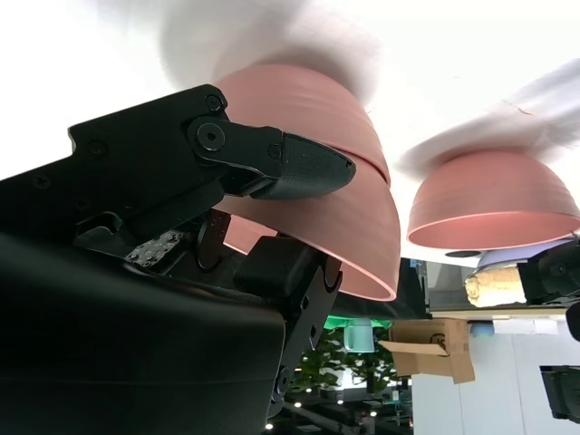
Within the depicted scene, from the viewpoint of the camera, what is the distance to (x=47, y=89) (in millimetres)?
215

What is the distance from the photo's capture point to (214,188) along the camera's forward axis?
0.087 metres

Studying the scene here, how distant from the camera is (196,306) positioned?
2.71 inches

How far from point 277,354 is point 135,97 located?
0.201m

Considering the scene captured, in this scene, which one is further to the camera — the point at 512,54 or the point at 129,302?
the point at 512,54

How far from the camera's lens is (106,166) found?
2.83 inches

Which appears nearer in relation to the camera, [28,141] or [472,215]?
[472,215]

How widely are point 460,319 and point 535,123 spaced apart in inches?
71.59

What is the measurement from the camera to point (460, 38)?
17.1 centimetres

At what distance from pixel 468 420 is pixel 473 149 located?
2.121 meters

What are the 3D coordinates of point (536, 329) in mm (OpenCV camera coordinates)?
(1094, 492, 1579)

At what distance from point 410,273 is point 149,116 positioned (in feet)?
3.257

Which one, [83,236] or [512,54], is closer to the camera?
[83,236]

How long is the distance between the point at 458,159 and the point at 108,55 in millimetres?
237

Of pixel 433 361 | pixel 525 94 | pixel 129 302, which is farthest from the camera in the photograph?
pixel 433 361

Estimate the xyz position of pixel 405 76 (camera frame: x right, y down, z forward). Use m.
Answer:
(0.063, -0.080, 0.198)

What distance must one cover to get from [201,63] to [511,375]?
82.13 inches

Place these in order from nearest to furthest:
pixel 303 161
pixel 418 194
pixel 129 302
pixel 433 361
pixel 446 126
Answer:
pixel 129 302 < pixel 303 161 < pixel 446 126 < pixel 418 194 < pixel 433 361

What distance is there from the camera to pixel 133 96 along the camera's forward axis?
222 mm

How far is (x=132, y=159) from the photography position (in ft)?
0.246

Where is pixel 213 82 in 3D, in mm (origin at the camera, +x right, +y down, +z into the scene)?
(-46, -81, 209)

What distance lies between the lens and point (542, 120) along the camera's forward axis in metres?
0.233

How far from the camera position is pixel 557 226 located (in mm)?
262
